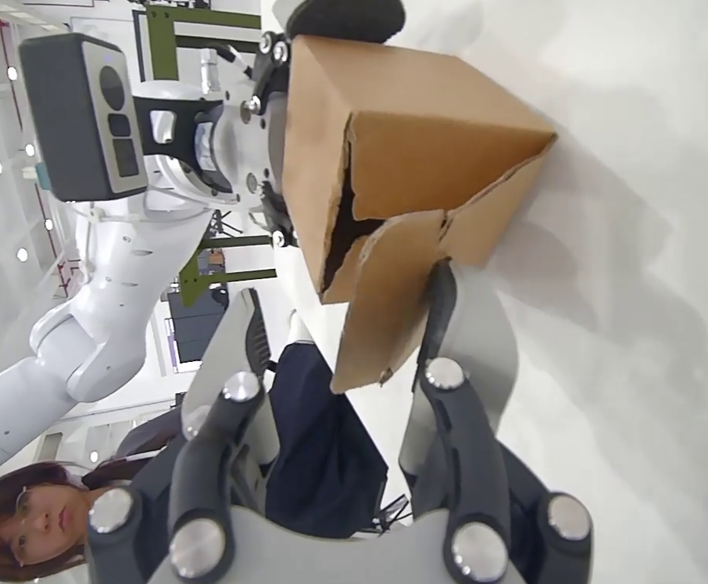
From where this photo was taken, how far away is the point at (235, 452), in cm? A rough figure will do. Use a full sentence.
The range from the camera to the point at (235, 452) is 7 cm.

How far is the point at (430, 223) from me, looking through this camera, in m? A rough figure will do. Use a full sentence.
The distance between the lens and the point at (430, 223) is 0.11 m.

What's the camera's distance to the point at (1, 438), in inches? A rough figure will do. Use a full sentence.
The range from the camera to the point at (1, 438) is 15 in.

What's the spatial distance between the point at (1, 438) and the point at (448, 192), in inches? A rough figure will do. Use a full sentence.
The 3D distance between the point at (1, 438) and the point at (448, 192) comes to 21 in.

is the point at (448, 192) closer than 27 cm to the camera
Yep.

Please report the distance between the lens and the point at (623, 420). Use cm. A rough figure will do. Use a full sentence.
The range from the camera to the point at (623, 420) is 13 cm.

